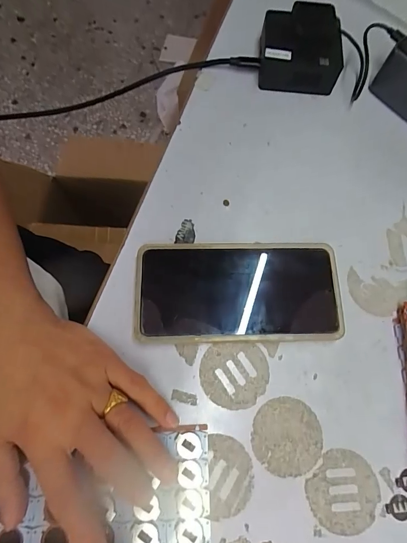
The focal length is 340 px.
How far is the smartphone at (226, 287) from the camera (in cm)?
28.2
